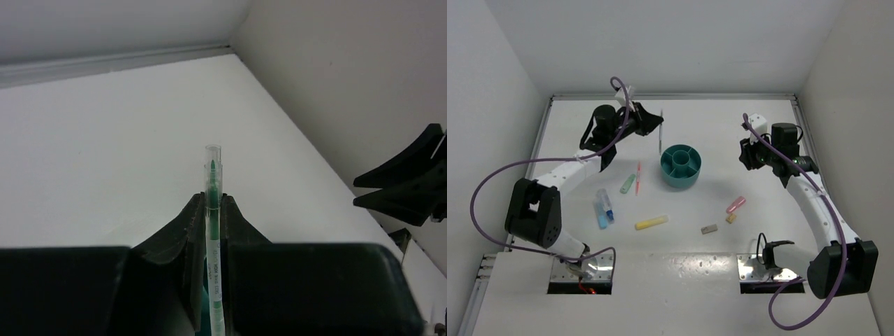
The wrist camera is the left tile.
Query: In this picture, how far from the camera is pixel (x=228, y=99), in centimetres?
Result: 64.9 cm
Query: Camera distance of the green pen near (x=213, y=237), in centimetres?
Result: 13.7 cm
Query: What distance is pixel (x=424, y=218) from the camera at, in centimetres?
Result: 33.1 cm
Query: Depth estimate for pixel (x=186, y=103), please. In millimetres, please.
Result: 569 mm
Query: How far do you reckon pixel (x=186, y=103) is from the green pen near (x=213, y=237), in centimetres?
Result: 47.0 cm
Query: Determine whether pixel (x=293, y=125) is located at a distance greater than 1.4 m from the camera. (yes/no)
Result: no
